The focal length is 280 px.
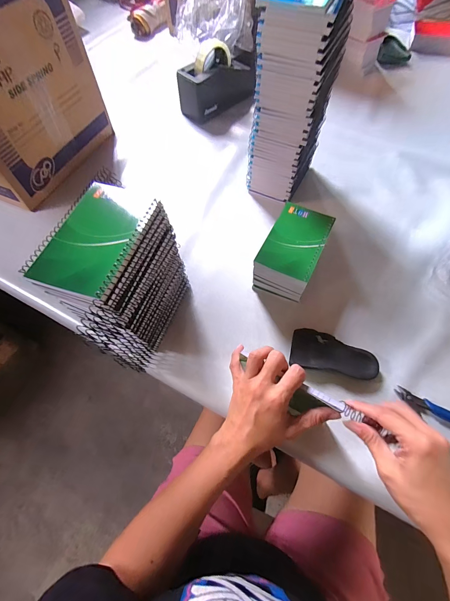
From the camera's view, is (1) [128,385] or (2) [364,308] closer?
(2) [364,308]

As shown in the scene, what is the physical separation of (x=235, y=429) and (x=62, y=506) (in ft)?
3.507

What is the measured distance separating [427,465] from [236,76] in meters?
0.788

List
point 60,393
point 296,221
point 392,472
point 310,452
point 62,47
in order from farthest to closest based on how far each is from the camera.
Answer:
point 60,393, point 62,47, point 296,221, point 310,452, point 392,472

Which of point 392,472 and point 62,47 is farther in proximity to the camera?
point 62,47

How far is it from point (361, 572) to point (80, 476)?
3.266 ft

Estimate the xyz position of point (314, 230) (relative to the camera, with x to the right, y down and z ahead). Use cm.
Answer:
(13.3, -10.4, 41.8)

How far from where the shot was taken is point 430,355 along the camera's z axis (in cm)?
41.3

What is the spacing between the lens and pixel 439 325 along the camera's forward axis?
0.431m

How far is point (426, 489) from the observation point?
0.246 metres

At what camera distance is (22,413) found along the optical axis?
1.106m

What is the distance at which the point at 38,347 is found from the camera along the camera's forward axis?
3.873 feet

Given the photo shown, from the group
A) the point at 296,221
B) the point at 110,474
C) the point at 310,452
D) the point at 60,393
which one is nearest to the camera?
the point at 310,452

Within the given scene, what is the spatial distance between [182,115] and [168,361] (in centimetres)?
61.7

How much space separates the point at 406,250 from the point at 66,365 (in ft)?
4.144

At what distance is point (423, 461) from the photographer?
250 millimetres

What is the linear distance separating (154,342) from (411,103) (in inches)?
33.74

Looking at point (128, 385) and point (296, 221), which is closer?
point (296, 221)

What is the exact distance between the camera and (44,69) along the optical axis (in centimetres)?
46.8

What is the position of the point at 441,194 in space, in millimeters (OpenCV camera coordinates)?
(431, -211, 558)

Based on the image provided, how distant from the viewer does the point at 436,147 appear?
24.93 inches

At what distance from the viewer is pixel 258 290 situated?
470mm

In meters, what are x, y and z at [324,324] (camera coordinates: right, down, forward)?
(0.151, 0.037, 0.427)
